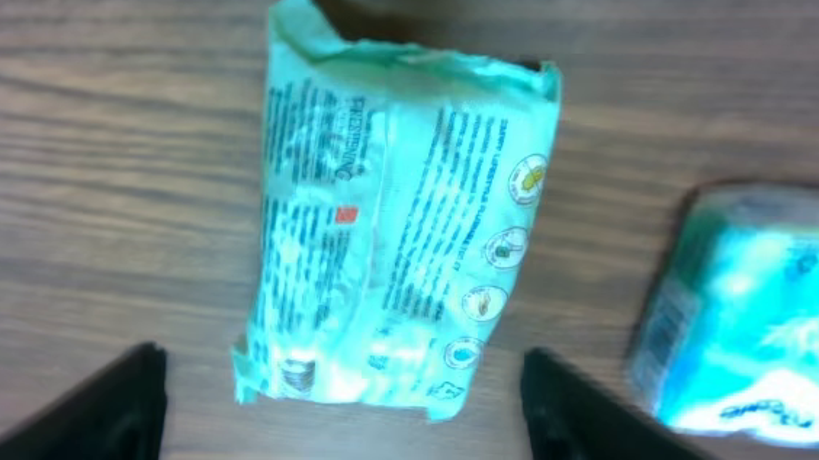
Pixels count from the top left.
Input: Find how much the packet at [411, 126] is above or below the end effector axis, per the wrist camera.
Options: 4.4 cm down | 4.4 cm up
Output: 4.4 cm up
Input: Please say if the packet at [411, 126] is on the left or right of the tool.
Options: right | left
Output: right
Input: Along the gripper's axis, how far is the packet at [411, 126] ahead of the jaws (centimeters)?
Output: 2.4 cm
